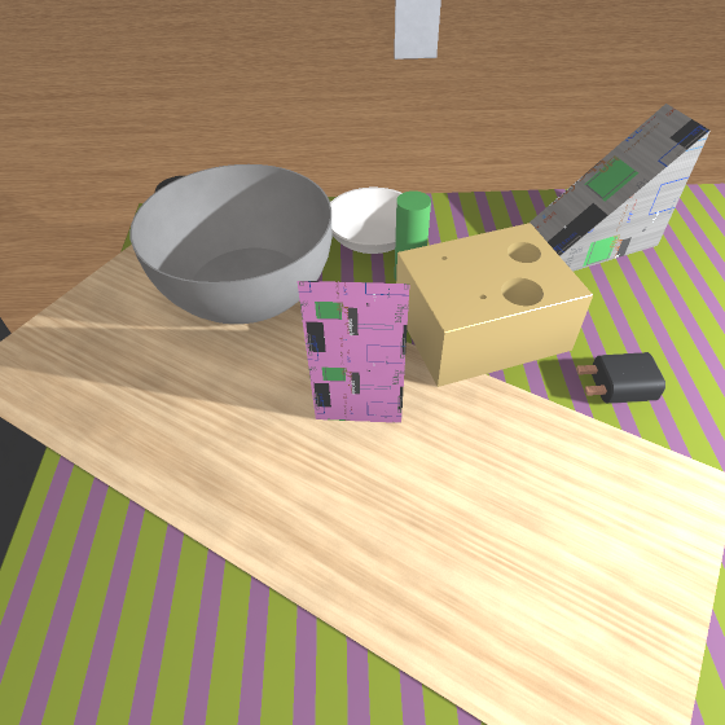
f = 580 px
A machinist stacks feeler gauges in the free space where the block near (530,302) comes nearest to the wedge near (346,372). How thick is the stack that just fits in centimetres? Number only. 0.5
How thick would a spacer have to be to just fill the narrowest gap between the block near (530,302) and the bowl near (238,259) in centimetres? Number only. 6.1
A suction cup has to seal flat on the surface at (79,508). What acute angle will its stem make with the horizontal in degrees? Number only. 90
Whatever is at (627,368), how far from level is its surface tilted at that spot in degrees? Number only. 0
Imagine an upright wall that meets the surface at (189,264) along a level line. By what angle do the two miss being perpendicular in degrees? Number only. 48
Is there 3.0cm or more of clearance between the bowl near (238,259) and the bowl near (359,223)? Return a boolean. False
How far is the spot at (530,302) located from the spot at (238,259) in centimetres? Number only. 29.4
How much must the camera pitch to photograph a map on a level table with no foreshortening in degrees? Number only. 41
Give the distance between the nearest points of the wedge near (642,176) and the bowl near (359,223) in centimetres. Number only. 8.5
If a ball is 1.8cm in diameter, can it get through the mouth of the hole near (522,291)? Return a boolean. True
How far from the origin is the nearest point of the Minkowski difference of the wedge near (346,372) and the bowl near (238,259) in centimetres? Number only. 3.5
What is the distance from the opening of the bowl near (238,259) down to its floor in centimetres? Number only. 7.7
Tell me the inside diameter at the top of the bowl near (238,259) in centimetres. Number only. 17.3
